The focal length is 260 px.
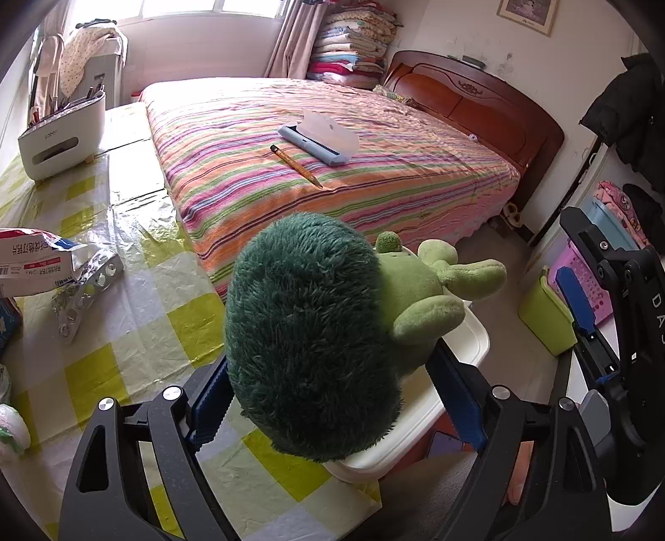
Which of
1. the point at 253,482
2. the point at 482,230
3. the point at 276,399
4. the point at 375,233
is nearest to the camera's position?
the point at 276,399

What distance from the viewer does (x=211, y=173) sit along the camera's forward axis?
33.0 centimetres

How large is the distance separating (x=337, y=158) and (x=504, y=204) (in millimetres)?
1581

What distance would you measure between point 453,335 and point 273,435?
10.04 inches

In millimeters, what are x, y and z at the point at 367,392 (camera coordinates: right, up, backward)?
(11, -39, -75)

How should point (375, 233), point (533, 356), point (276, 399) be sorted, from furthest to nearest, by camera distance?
point (533, 356) > point (375, 233) > point (276, 399)

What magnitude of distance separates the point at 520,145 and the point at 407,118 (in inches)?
39.11

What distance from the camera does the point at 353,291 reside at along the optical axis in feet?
0.263

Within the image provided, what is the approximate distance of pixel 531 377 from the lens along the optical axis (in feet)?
2.579

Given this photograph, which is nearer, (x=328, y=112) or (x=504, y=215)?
(x=328, y=112)

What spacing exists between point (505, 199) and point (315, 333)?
5.786 ft

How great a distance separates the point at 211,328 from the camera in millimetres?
179

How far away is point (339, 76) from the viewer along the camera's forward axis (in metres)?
1.953

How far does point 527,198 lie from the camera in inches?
60.26

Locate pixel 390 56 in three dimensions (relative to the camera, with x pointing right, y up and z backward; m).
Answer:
(0.587, 2.195, -1.914)

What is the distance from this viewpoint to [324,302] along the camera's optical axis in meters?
0.077

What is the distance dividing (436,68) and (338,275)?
2.539m

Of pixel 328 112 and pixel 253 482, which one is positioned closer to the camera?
pixel 253 482

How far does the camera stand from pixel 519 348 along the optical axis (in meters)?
0.883

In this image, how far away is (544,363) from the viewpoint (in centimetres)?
85.0

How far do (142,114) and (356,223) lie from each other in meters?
0.704

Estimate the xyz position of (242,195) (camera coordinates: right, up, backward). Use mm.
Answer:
(-113, 94, -303)
